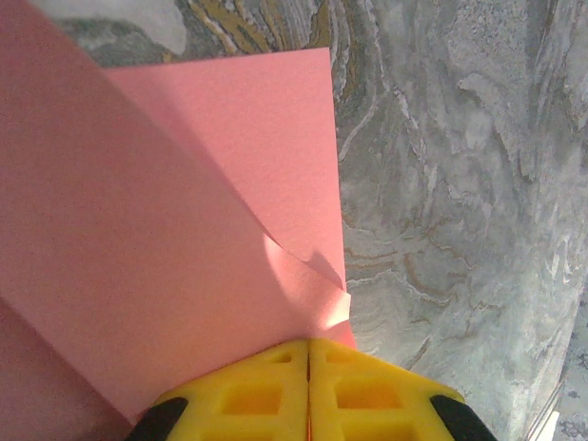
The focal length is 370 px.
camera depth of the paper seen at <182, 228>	63 millimeters
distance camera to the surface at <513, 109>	164 millimeters
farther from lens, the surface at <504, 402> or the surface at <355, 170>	The surface at <504, 402>
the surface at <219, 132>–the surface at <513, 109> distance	153 millimeters
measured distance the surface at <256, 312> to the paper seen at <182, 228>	26 millimeters
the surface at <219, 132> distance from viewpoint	65 millimeters
